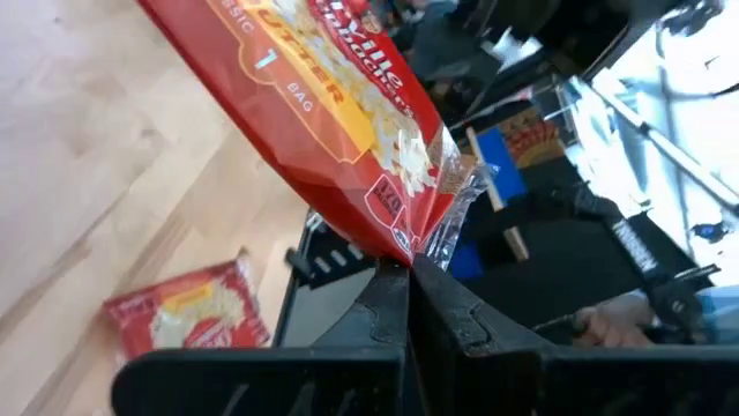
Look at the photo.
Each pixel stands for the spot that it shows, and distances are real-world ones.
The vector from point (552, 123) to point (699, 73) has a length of 1.22 m.
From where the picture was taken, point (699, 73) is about 3.26 m away.
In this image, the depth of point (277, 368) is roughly 0.03 m.
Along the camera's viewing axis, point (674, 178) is 3.20 m out.
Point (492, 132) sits 3.83 m from the camera.
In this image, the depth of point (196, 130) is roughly 0.49 m.
